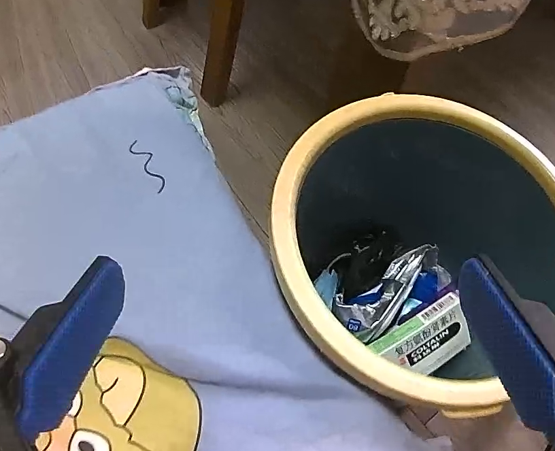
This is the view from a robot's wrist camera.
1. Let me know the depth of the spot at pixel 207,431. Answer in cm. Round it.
22
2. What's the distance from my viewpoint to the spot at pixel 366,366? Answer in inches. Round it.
9
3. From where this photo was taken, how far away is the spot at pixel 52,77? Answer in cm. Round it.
71
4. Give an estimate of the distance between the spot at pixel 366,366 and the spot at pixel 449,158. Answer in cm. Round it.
24
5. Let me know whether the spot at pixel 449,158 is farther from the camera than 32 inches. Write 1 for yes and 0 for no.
0
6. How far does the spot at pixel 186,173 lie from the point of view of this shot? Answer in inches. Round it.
12
